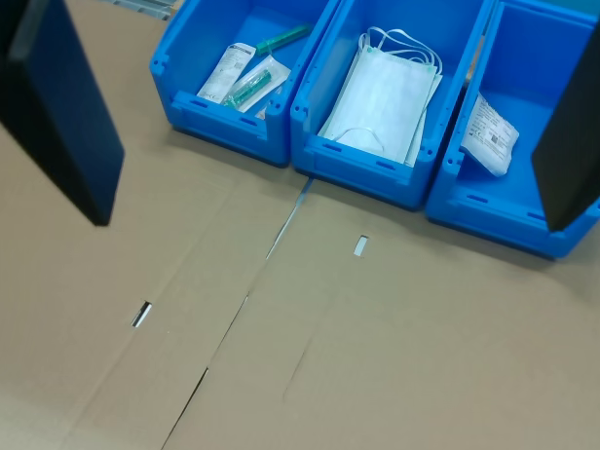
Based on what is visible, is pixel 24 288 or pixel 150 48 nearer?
pixel 24 288

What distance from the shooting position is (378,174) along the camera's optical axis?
2.032ft

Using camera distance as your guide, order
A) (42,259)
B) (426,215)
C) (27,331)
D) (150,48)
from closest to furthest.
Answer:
(27,331)
(42,259)
(426,215)
(150,48)

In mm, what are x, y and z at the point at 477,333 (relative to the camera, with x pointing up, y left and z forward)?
(-104, -169, 575)

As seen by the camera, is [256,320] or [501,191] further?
[501,191]

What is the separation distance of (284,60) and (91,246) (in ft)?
1.091

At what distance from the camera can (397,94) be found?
719 millimetres

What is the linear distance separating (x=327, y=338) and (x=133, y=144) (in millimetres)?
321

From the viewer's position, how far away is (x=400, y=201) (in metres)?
0.644

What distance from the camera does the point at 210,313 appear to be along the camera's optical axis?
57.0 centimetres

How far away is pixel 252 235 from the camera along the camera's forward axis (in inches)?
24.71

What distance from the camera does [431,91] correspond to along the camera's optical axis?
2.389ft

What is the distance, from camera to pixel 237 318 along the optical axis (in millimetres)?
568

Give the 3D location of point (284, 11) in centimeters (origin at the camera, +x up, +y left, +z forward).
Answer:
(28.2, 2.0, 79.4)

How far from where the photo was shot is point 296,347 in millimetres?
554

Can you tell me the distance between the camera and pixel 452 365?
554 millimetres

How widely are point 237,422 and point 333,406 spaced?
0.083 meters

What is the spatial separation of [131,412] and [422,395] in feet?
0.822

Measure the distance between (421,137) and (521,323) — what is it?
0.241 meters

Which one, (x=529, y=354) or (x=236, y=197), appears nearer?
(x=529, y=354)

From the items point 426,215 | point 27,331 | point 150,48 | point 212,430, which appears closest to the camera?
point 212,430

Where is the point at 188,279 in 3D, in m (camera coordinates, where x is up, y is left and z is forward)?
(-0.053, 0.109, 0.591)

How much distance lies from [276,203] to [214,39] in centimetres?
22.3
